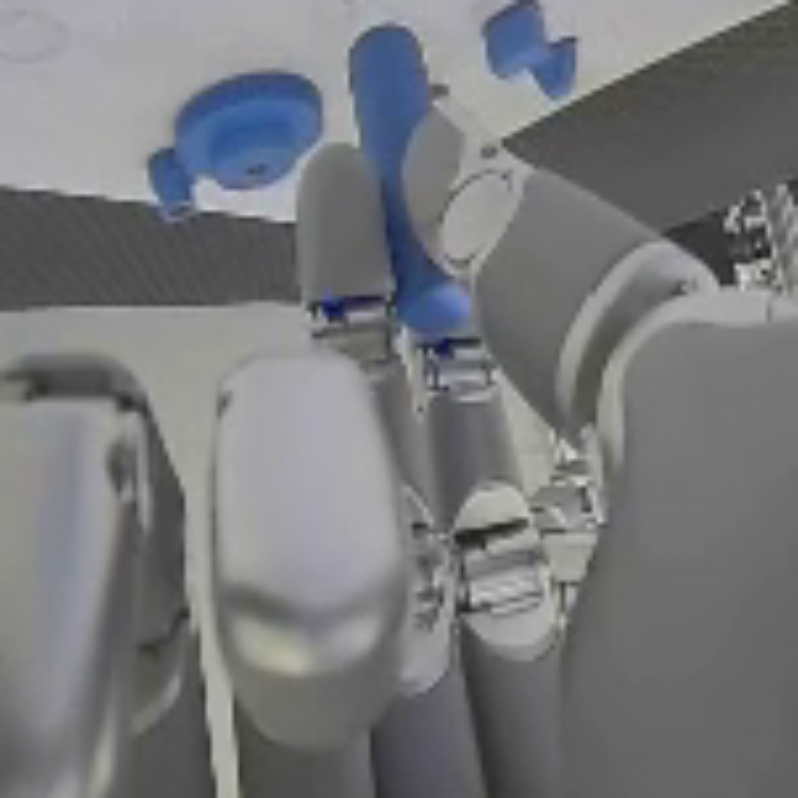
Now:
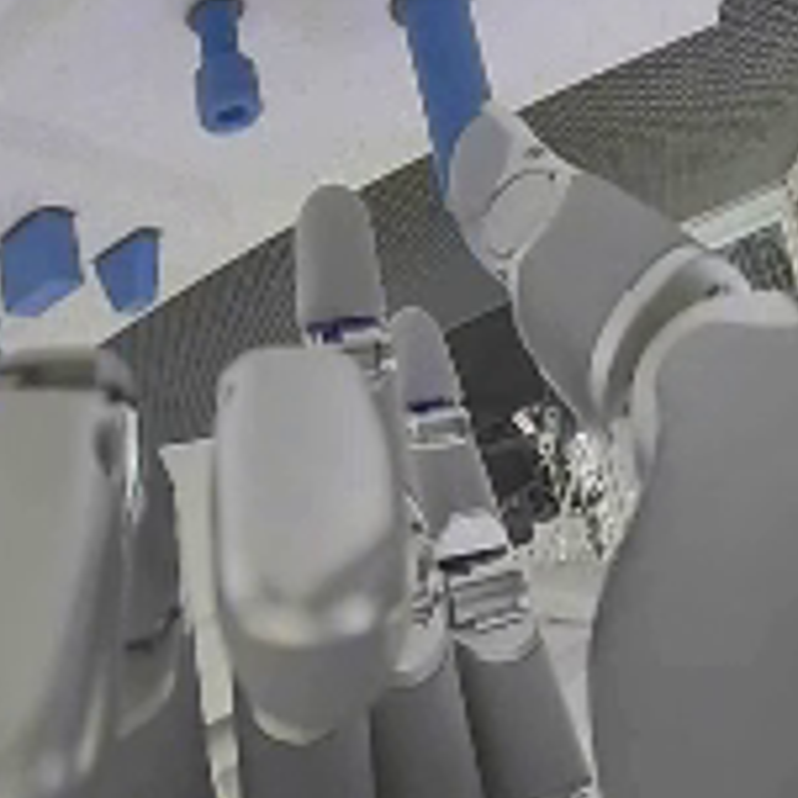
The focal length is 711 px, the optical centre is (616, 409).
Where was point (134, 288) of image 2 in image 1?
[551, 79]
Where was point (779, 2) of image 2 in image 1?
out of view
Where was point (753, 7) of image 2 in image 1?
out of view
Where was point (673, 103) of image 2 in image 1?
out of view
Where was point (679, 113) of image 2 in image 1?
out of view
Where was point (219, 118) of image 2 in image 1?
out of view
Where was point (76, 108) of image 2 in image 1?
out of view
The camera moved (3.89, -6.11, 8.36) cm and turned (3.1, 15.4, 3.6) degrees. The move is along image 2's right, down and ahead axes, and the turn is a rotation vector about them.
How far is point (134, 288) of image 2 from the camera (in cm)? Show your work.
Same point in image 1: (551, 79)
Lens distortion: too large to triangulate
Depth by eye ~ 18.8 cm
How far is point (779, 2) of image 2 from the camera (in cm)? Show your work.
Same point in image 1: out of view, so can't triangulate
Depth by eye ~ 25.7 cm
